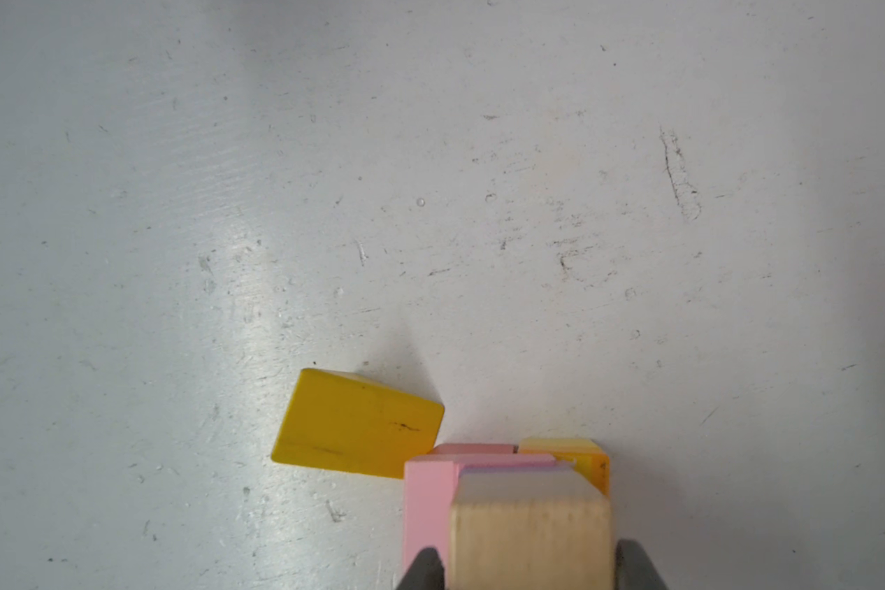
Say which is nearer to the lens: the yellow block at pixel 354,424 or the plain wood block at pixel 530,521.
the plain wood block
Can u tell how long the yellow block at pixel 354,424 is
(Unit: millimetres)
about 54 mm
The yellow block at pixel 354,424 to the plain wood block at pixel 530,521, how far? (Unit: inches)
about 3.8 in
